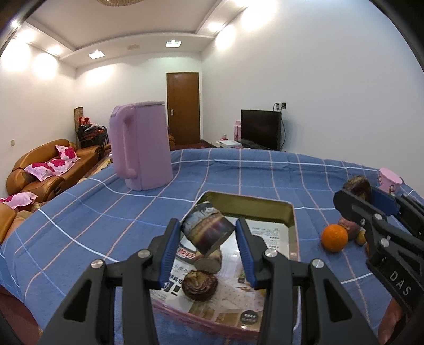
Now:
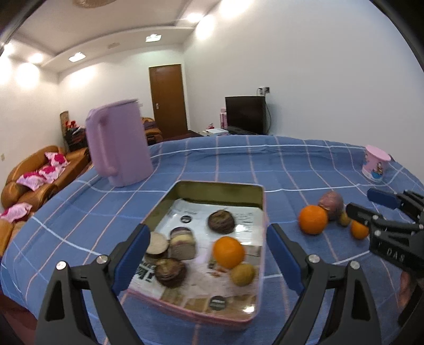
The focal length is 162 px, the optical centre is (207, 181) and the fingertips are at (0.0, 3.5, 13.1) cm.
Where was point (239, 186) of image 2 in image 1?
[266, 202]
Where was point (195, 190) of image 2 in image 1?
[221, 202]
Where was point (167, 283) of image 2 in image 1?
[196, 297]
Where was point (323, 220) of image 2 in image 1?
[343, 239]
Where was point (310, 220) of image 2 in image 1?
[333, 238]
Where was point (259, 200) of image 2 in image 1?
[286, 217]
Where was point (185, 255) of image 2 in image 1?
[213, 269]
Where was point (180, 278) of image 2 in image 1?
[210, 292]
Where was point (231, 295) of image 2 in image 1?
[261, 309]
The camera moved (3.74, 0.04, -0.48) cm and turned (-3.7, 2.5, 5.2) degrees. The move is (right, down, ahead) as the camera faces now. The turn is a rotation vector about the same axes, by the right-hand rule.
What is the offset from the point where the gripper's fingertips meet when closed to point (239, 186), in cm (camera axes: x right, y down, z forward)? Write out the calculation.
In image 1: (266, 202)
Lens distortion: too large to triangulate
Estimated depth ≈ 25.4 cm
Right of the camera = (x - centre x) · depth / focal length = (239 - 207) · 25.4 / 162 = 5.0 cm
Down from the camera = (y - centre y) · depth / focal length = (186 - 181) · 25.4 / 162 = 0.8 cm
Offset = (right, down, depth) - fingertips = (5.0, 0.8, 25.4) - (0.0, 3.5, 13.1) = (5.0, -2.7, 12.3) cm
Between the fingers? no
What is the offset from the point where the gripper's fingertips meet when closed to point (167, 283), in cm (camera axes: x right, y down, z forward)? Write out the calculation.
In image 1: (196, 297)
Lens distortion: too large to triangulate
Estimated depth ≈ 14.5 cm
Right of the camera ≈ -4.3 cm
Down from the camera ≈ 10.9 cm
Offset = (right, down, depth) - fingertips = (-4.3, 10.9, 14.5) - (0.0, 3.5, 13.1) = (-4.3, 7.4, 1.4) cm
Between the fingers? no
